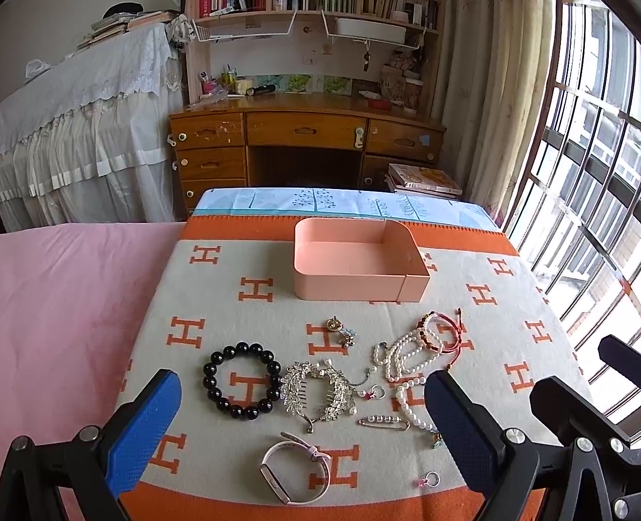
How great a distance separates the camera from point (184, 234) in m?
0.47

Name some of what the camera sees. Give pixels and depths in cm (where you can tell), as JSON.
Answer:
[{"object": "small ring", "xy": [431, 479]}, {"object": "gold safety pin", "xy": [383, 423], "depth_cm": 25.8}, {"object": "wooden desk", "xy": [306, 130], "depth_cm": 111.2}, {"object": "red cord bracelet", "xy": [447, 331]}, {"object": "silver hair comb", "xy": [318, 392], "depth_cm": 28.1}, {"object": "open pink box", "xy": [358, 266], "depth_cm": 43.2}]

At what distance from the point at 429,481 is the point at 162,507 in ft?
0.85

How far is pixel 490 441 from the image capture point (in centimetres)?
6.1

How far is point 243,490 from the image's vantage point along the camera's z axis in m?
0.20

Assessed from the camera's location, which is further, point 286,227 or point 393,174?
point 393,174

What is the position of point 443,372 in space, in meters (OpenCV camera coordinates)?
(0.049, 0.043, 0.101)

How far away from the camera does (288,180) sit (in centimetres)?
155.4

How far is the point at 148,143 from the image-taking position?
1065 millimetres

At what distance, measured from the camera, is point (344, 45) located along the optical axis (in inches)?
49.74

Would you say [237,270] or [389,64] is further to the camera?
[389,64]

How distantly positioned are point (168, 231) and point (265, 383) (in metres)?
0.56

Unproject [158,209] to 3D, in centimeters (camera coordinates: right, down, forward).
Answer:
(-77.3, -26.4, 123.1)

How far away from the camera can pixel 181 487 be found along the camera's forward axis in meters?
0.18

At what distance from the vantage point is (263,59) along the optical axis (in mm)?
1311

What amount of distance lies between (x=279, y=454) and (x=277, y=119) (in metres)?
1.15

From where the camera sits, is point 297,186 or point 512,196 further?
point 297,186

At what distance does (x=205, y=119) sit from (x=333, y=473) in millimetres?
1249
